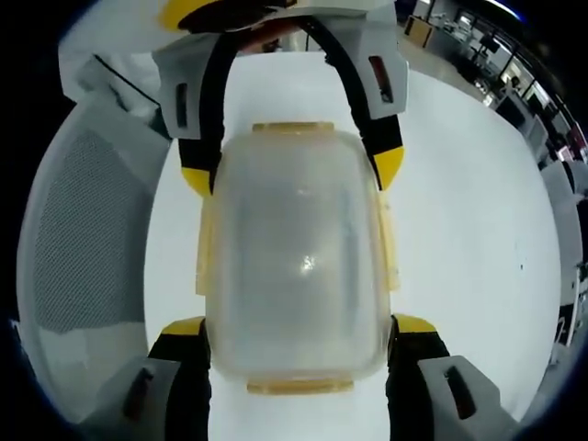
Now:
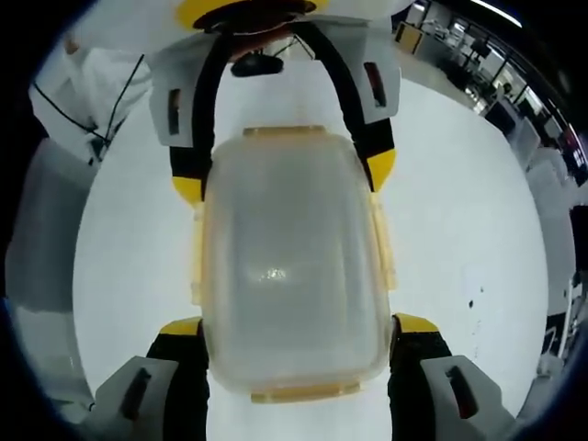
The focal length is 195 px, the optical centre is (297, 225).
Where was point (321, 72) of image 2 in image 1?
hidden
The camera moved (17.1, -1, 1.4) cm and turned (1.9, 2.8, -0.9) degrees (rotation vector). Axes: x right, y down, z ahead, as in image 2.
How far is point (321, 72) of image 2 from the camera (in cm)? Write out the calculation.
Same point in image 1: hidden, so can't triangulate
Estimated depth: about 29.9 cm
